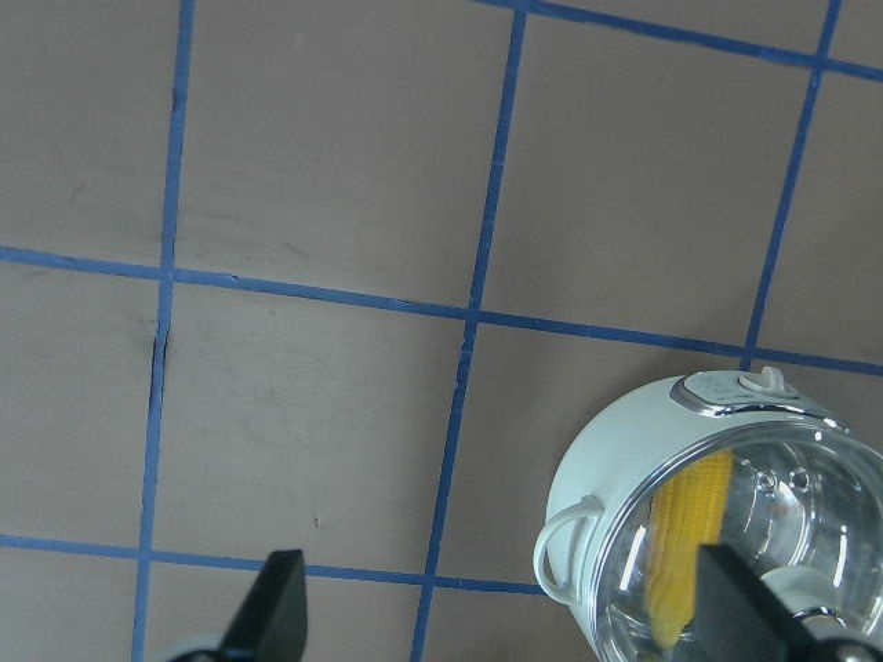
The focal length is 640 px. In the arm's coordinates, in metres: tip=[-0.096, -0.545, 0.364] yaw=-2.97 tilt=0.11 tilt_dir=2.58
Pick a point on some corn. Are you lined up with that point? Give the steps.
Corn: pixel (687, 504)
Going straight down, the gripper lands at: (424, 324)
Error right in the image: about 0.186 m
Error up in the image: about -0.122 m
Image right, in the arm's axes = (cos(yaw), sin(yaw)) = (cos(-2.97), sin(-2.97)) = (-0.985, -0.171)
Image up, in the arm's axes = (-sin(yaw), cos(yaw)) = (0.171, -0.985)
Move = error right * image right + error up * image up = 0.186 * (-0.985, -0.171) + (-0.122) * (0.171, -0.985) = (-0.204, 0.088) m
Target = tip + move = (-0.096, -0.545) + (-0.204, 0.088) = (-0.300, -0.457) m
Distance to move = sqrt((-0.204)^2 + 0.088^2) = 0.222 m
Lined up (within 0.02 m)? 0.222 >= 0.02, so no
